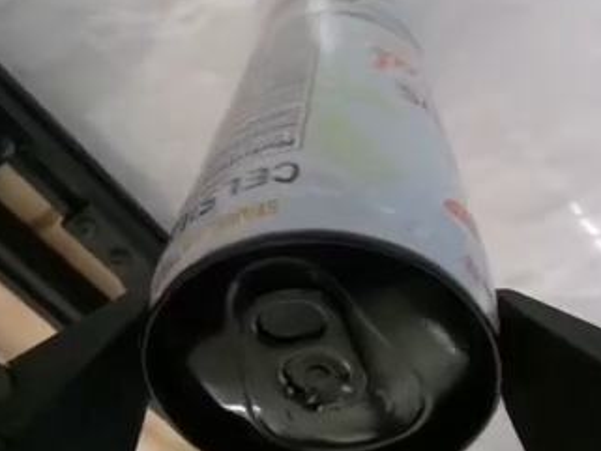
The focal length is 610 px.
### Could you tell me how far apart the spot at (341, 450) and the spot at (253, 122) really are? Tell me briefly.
Straight line: 6.3 centimetres.

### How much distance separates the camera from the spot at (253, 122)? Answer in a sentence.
That's 12.1 centimetres.

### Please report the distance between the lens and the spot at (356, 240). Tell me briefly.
8.5 centimetres.

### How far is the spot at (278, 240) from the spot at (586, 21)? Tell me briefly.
Around 18.6 centimetres.

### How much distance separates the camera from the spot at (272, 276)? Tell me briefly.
Depth: 8.8 centimetres.

